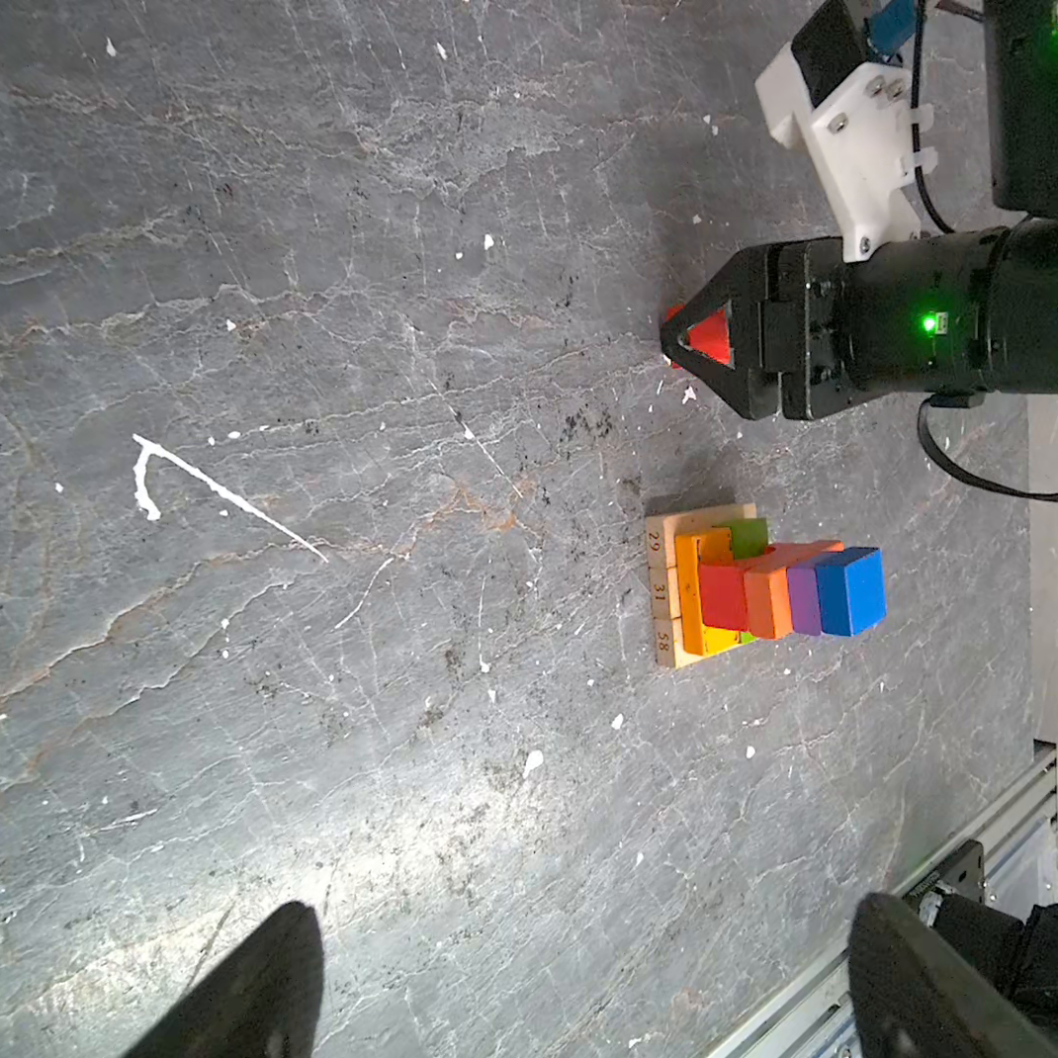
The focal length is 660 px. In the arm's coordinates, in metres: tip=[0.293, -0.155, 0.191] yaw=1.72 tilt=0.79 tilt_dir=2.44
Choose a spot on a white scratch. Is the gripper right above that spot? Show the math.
White scratch: at (151, 451)
Spot straight below the gripper: (274, 725)
Gap right in the image ≈ -0.038 m
Gap up in the image ≈ 0.088 m
Image right, in the arm's axes = (cos(yaw), sin(yaw)) = (cos(1.72), sin(1.72)) = (-0.149, 0.989)
Image up, in the arm's axes = (-sin(yaw), cos(yaw)) = (-0.989, -0.149)
Move = gap right × image right + gap up × image up = -0.038 × (-0.149, 0.989) + 0.088 × (-0.989, -0.149) = (-0.081, -0.051) m
Goal = tip + move = (0.293, -0.155) + (-0.081, -0.051) = (0.212, -0.206) m
Distance to move = √((-0.081)² + (-0.051)²) = 0.096 m
Lined up (within 0.02 m)? 0.096 ≥ 0.02, so no
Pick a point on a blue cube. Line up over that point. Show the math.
Blue cube: at (850, 586)
Spot straight below the gripper: (274, 725)
Gap right in the image ≈ 0.201 m
Gap up in the image ≈ 0.045 m
Image right, in the arm's axes = (cos(yaw), sin(yaw)) = (cos(1.72), sin(1.72)) = (-0.149, 0.989)
Image up, in the arm's axes = (-sin(yaw), cos(yaw)) = (-0.989, -0.149)
Move = gap right × image right + gap up × image up = 0.201 × (-0.149, 0.989) + 0.045 × (-0.989, -0.149) = (-0.074, 0.192) m
Goal = tip + move = (0.293, -0.155) + (-0.074, 0.192) = (0.219, 0.037) m
Distance to move = √((-0.074)² + 0.192²) = 0.206 m
Lined up before moving (within 0.02 m)? 0.206 ≥ 0.02, so no
